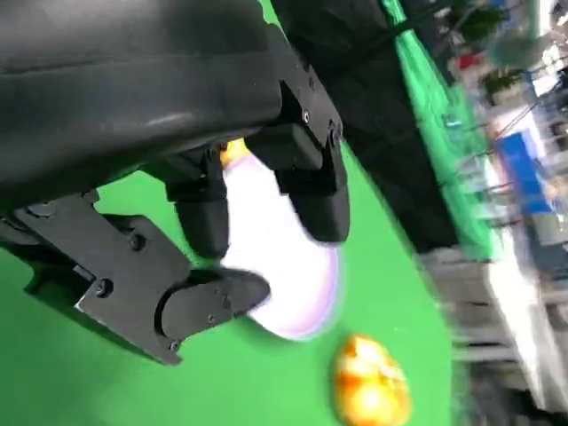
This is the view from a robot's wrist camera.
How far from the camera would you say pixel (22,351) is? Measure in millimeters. 190 millimeters
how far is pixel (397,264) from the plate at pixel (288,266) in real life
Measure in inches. 12.4 inches
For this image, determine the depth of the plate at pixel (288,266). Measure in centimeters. 37.7 centimeters
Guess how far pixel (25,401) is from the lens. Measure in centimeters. 18.4 centimeters
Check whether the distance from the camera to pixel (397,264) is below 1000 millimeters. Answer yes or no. Yes
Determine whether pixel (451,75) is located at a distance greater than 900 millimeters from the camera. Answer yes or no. Yes
